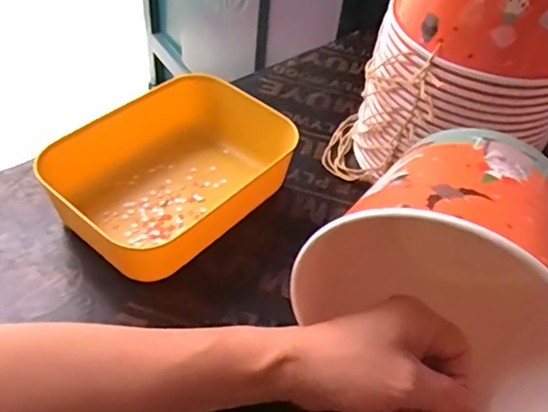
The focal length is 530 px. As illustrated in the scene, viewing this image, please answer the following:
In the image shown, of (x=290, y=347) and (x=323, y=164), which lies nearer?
(x=290, y=347)

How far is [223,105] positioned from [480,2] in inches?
9.45

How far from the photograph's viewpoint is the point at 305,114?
57.0 centimetres

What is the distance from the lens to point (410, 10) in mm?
404

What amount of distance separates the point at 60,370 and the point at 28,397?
0.020m

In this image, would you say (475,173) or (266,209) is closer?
(475,173)

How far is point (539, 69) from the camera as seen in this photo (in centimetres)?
37.1

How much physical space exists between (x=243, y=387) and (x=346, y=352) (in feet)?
0.201

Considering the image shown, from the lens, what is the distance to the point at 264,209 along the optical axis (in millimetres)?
458

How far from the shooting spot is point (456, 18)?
0.366 meters

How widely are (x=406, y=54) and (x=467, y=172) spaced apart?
139 millimetres

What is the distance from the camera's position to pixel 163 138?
49.3 cm

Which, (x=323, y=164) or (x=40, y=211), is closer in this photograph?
(x=40, y=211)

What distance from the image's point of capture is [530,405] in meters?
0.298

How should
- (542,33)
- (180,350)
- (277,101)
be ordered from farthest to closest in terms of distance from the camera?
(277,101)
(542,33)
(180,350)

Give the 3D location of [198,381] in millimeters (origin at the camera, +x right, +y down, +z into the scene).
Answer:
(-42, 97, 294)

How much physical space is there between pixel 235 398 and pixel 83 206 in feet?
0.731

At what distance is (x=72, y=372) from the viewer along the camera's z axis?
0.931 ft

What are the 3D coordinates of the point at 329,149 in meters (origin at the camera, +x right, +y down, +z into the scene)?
(0.056, -0.056, 0.528)

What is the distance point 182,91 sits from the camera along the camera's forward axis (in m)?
0.490

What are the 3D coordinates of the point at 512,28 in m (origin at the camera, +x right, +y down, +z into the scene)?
(0.159, -0.119, 0.353)

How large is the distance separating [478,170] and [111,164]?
30.6cm

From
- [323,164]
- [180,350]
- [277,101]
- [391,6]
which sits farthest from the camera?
[277,101]
